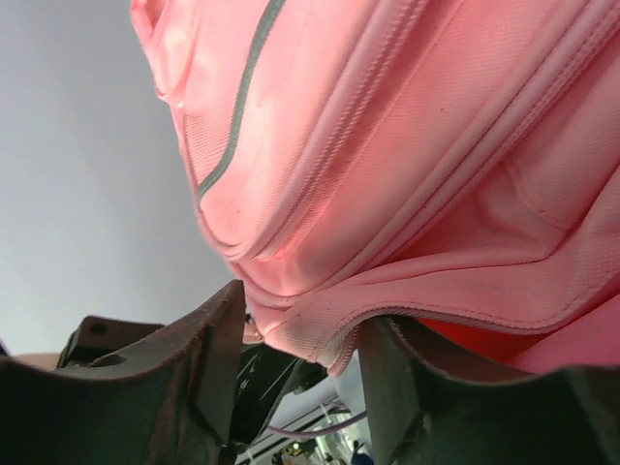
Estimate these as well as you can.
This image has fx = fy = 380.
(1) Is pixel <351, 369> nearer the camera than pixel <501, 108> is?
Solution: no
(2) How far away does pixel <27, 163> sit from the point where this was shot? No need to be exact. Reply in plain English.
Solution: Maybe 673 mm.
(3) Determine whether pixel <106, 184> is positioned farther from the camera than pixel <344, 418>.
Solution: no
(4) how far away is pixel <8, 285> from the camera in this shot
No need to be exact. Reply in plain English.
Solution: About 660 mm from the camera.
